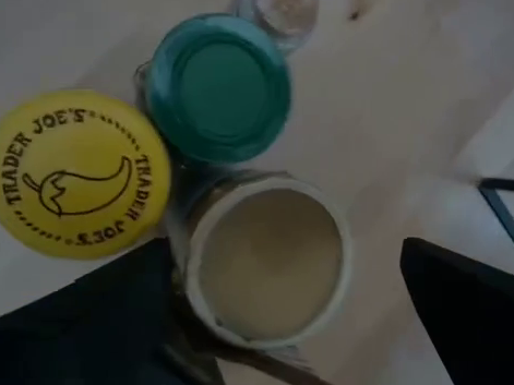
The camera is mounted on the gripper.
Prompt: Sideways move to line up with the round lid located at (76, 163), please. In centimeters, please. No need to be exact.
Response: Left 6 cm.

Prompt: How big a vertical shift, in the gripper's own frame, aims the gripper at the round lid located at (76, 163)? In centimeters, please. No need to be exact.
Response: Up 3 cm.

